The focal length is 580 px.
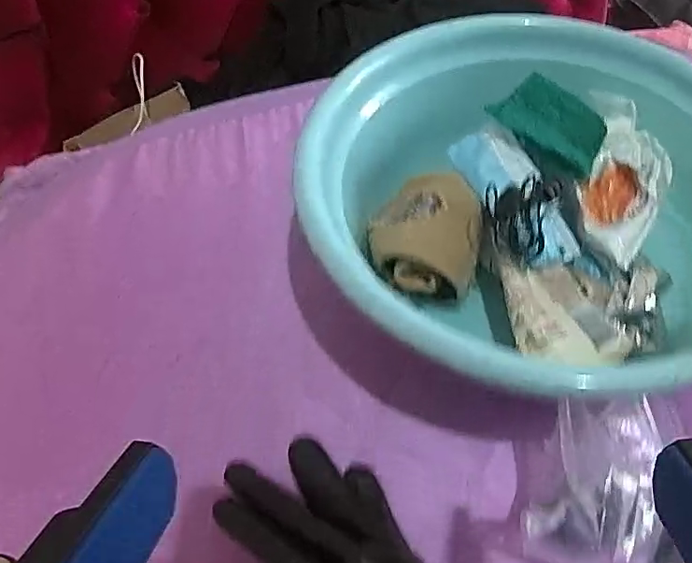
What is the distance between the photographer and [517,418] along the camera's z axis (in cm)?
28.3

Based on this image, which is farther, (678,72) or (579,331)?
(678,72)

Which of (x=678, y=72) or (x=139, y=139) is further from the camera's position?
(x=139, y=139)

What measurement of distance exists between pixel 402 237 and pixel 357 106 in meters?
0.085

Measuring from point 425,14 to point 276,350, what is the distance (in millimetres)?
707

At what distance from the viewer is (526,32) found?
1.126ft

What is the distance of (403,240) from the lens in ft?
0.962

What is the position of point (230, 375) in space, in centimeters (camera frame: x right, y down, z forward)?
(-6.5, 5.2, 31.2)

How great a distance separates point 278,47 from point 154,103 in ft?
0.785

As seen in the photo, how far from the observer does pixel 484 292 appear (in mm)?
330

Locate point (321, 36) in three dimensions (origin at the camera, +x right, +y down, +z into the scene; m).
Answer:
(-0.040, -0.345, 0.764)

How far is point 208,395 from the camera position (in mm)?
306

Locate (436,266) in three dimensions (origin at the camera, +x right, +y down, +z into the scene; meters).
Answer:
(0.045, -0.008, 0.285)

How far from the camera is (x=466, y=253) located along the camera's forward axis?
29.6 cm

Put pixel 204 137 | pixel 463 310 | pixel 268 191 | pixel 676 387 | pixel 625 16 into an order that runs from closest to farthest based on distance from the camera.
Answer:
1. pixel 676 387
2. pixel 463 310
3. pixel 268 191
4. pixel 204 137
5. pixel 625 16

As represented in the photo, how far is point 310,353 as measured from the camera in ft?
1.040

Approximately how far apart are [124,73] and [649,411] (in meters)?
0.950

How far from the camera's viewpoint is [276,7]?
794 millimetres

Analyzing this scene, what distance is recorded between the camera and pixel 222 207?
15.30 inches

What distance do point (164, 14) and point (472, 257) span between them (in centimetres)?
83.3

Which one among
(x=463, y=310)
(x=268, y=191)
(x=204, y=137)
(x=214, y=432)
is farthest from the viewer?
(x=204, y=137)

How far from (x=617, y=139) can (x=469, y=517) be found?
243mm

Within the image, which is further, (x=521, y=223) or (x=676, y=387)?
(x=521, y=223)
